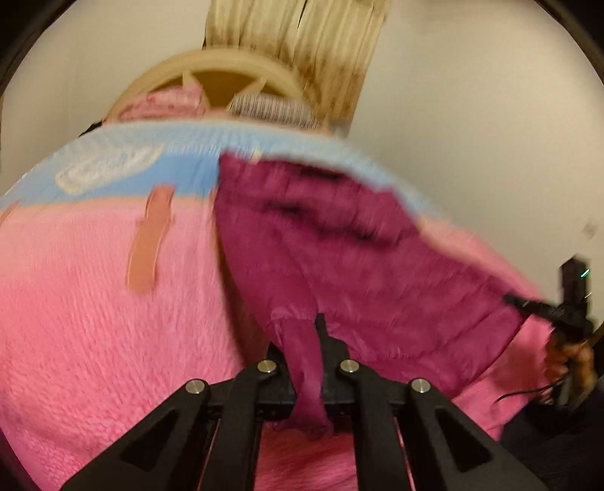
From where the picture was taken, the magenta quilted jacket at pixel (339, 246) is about 31.2 cm away.
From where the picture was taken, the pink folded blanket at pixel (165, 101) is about 94.5 cm away.
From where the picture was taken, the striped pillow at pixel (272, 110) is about 130.2 cm away.
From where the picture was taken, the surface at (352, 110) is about 171.0 cm away.
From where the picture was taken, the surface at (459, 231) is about 66.6 cm away.
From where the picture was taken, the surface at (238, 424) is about 5.0 cm away.
